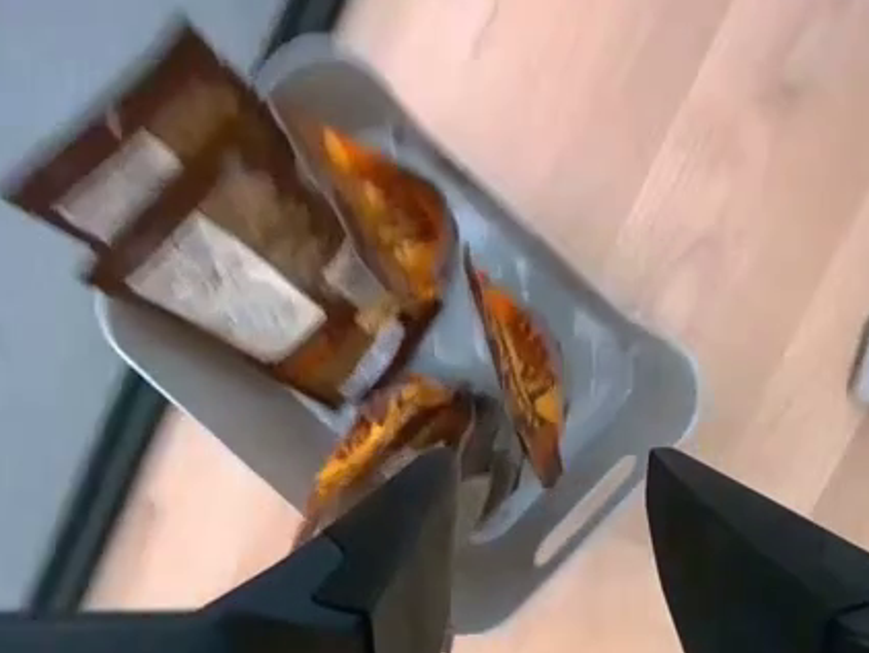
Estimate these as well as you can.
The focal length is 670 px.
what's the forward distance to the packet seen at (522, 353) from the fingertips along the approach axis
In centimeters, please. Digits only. 11.8
